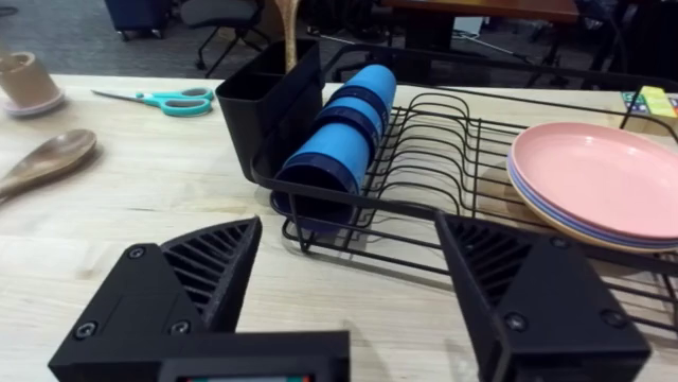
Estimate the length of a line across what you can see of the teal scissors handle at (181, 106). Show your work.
Physical size ≈ 8.5 cm
Edge pixels: (156, 106), (211, 107)
Size in the image = √((211 − 156)² + (107 − 106)²) = 55 px
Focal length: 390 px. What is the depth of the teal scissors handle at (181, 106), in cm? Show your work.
Depth = focal length × physical size / size in the image = 390 × 8.5 / 55 = 60.3 cm
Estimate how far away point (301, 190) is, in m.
0.29
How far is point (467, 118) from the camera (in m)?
0.53
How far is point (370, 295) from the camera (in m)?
0.33
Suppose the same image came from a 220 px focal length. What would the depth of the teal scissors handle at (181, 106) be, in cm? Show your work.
Depth = focal length × physical size / size in the image = 220 × 8.5 / 55 = 34.0 cm
